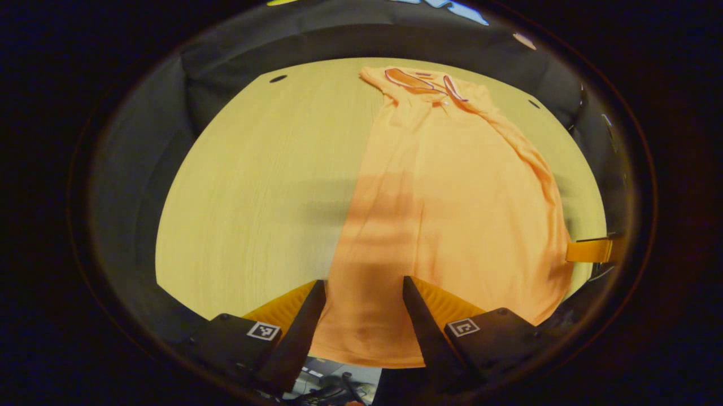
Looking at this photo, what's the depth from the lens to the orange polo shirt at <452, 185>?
184 mm.
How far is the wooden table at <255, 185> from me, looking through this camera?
211 mm.
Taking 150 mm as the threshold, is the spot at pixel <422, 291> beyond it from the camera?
No.
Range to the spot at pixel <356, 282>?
152 mm.
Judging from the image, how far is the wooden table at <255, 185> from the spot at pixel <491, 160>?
322 mm.
